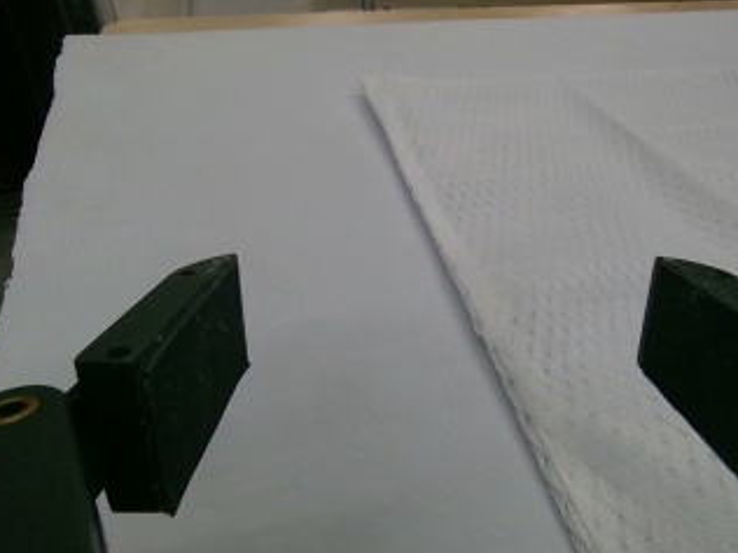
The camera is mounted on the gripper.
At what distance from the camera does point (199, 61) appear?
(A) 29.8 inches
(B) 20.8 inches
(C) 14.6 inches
(C)
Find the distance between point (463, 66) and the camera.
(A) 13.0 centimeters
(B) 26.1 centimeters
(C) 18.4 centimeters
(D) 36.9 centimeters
(D)
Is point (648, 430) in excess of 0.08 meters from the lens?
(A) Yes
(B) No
(A)
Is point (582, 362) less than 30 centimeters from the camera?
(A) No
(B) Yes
(B)
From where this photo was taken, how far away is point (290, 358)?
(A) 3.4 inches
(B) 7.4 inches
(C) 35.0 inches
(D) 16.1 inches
(B)
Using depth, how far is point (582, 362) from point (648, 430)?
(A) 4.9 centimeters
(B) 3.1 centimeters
(B)
